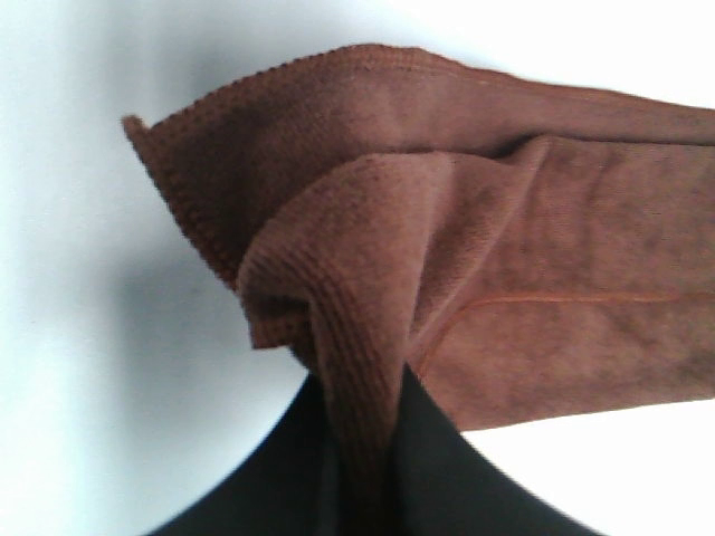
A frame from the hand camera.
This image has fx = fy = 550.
[request] Give the depth of pixel (553, 479) relative to the camera. (Unit: m) A rough figure will do.
[reply] 0.27 meters, roughly.
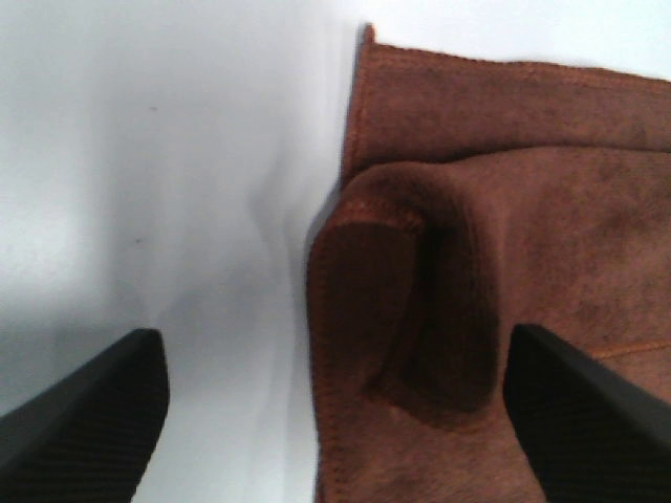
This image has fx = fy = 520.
[request] Give the depth of pixel (474, 177) relative to the camera. (Unit: m) A rough figure will do.
[reply] 0.13 meters, roughly.
